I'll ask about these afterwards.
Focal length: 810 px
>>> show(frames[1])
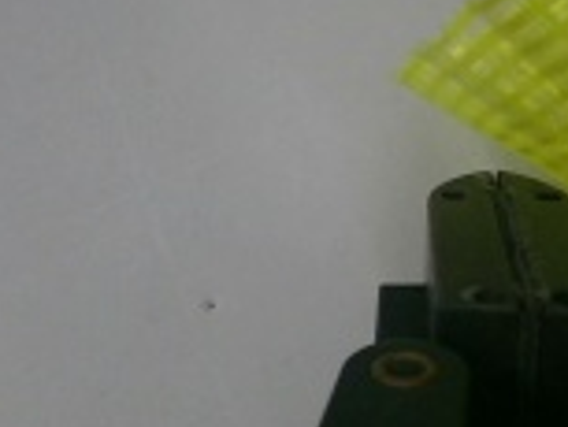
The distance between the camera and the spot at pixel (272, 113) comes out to 130 mm.
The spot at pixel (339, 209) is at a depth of 125 mm.
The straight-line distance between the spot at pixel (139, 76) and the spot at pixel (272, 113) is 23 mm.
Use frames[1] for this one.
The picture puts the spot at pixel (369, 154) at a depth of 126 mm.
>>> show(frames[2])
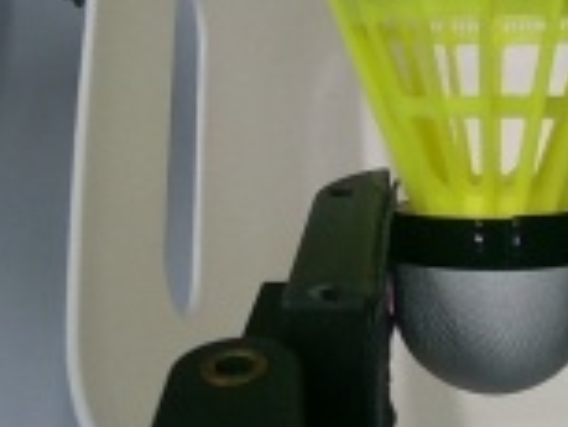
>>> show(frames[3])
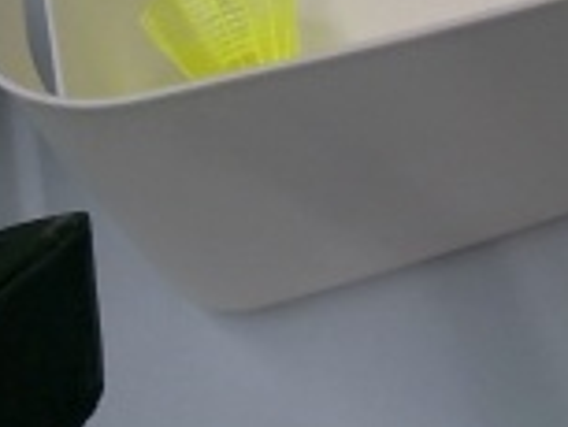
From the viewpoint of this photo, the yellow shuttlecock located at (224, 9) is 335 mm away.
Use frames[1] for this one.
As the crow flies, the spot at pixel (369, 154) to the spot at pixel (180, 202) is 30 mm.
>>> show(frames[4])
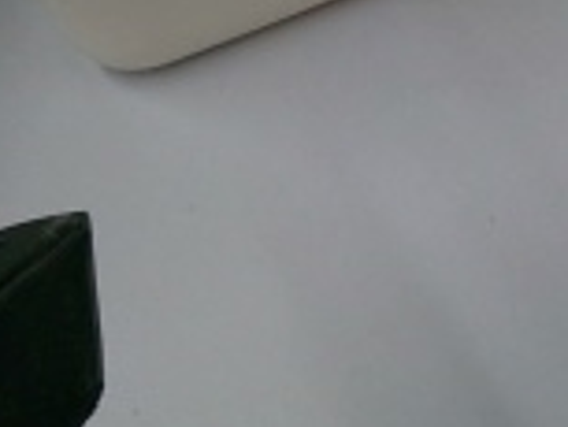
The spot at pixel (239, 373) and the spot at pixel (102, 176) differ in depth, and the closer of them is the spot at pixel (239, 373).
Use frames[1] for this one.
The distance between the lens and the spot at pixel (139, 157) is 132 mm.
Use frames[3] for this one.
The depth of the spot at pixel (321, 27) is 356 mm.
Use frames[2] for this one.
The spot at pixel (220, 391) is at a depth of 68 mm.
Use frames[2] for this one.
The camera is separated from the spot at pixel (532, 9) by 78 mm.
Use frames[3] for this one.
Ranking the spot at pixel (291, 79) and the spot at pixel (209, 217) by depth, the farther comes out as the spot at pixel (209, 217).
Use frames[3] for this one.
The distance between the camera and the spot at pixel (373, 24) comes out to 353 mm.
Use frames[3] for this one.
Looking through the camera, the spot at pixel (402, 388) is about 282 mm away.
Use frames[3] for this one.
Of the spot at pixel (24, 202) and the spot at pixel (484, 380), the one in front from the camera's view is the spot at pixel (484, 380).
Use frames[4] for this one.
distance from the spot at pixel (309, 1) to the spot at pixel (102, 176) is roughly 105 mm
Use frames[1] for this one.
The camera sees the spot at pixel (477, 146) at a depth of 107 mm.
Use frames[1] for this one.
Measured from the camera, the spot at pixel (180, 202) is 129 mm away.
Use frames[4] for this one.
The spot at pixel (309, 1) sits 321 mm from the camera.
